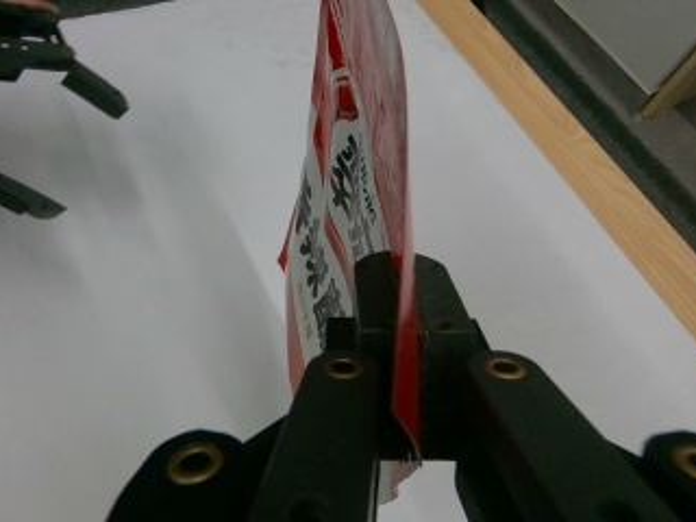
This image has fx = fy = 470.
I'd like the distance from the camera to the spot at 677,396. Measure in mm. 346 mm
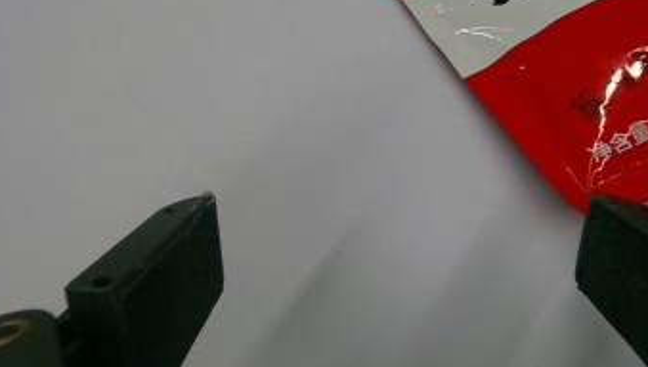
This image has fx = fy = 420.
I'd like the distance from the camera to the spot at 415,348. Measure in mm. 112 mm
